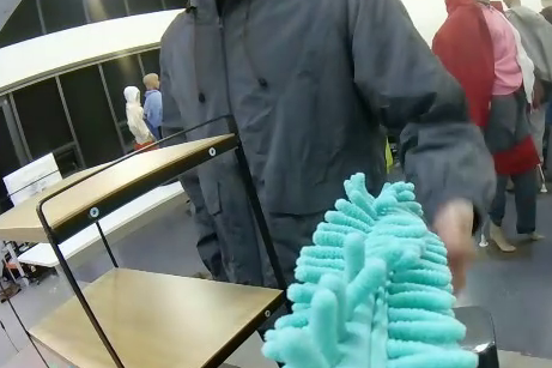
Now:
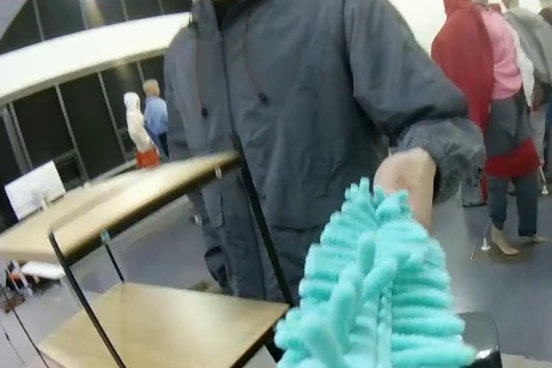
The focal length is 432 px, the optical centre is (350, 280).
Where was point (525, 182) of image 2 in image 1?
[524, 180]
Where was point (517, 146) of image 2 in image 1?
[517, 144]
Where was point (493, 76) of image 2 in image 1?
[494, 73]
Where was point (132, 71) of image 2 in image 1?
[133, 64]
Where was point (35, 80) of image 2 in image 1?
[35, 71]
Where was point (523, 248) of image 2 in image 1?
[521, 245]
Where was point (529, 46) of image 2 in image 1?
[530, 44]
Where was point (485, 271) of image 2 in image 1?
[482, 267]
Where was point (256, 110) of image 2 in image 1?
[255, 95]
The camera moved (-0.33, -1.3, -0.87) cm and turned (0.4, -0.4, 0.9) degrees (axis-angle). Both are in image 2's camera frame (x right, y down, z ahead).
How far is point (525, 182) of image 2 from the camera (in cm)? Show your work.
Same point in image 1: (524, 180)
Lens distortion: too large to triangulate
Depth by eye ≈ 214.6 cm
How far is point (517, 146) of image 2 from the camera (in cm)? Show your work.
Same point in image 1: (517, 144)
Lens distortion: too large to triangulate
Depth by eye ≈ 206.3 cm
